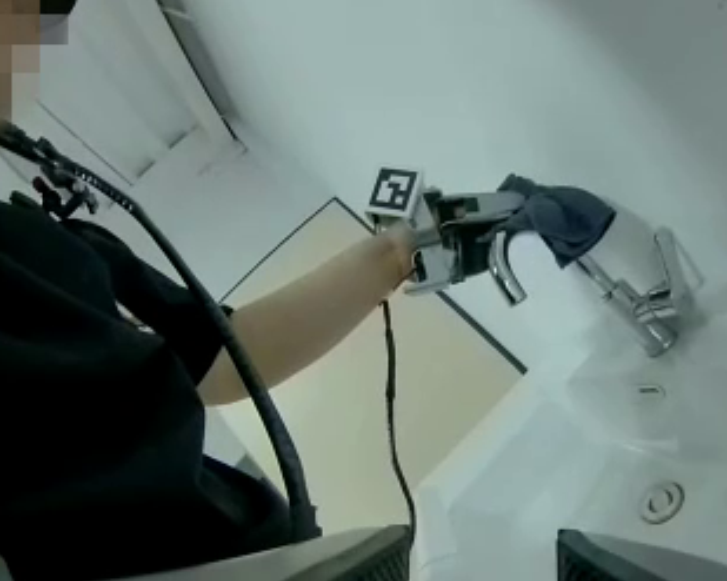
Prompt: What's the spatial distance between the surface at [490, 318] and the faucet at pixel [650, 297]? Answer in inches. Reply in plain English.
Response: Roughly 30.1 inches in a straight line.

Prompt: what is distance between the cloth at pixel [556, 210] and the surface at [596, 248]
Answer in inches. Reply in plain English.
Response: My estimate is 5.2 inches.

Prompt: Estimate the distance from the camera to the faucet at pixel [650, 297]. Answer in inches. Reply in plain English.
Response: About 12.9 inches.

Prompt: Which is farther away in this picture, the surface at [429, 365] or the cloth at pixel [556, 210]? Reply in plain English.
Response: The farther one is the surface at [429, 365].

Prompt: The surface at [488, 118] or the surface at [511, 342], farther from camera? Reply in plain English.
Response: Probably the surface at [511, 342].

